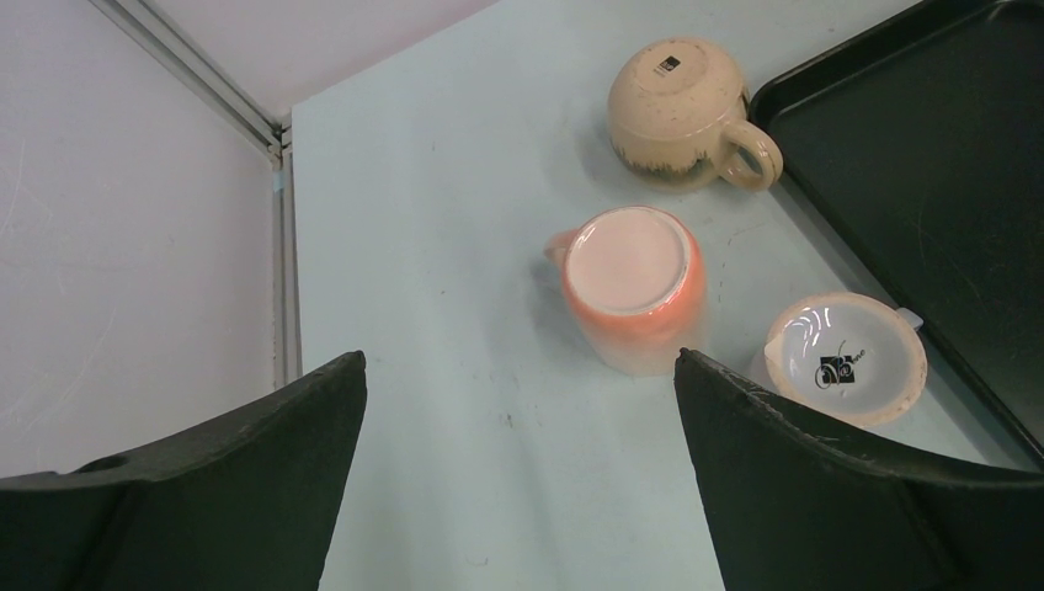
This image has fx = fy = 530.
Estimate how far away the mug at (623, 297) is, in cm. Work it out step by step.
True size ≈ 7.8 cm
Edge pixels: (576, 319), (702, 263)
Size in pixels = sqrt((702 - 576)^2 + (319 - 263)^2) = 138 px
Depth = focal length * true size / size in pixels = 530 * 7.8 / 138 = 30.0 cm
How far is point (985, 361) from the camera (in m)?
0.303
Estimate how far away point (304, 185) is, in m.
0.569
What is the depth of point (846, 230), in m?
0.343
